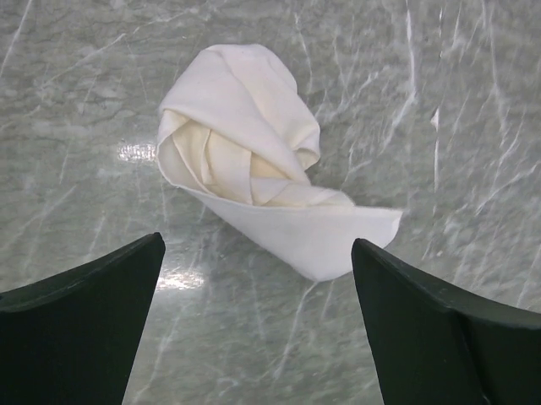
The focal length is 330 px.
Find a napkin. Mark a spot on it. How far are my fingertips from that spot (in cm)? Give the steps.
Where the fingertips would meet: at (256, 244), depth ≈ 14.9 cm
Napkin: at (239, 132), depth ≈ 29.0 cm
Ahead = object depth − fingertip depth = 29.0 − 14.9 = 14.1 cm
Right of the fingertips ≈ -2.0 cm
Down from the fingertips ≈ -8.1 cm
Total distance = √(ahead² + right² + down²) = √(14.1² + (-2.0)² + (-8.1)²) = 16.4 cm
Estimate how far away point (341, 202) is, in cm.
33.6
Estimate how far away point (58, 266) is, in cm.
32.8
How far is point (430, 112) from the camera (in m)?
0.38
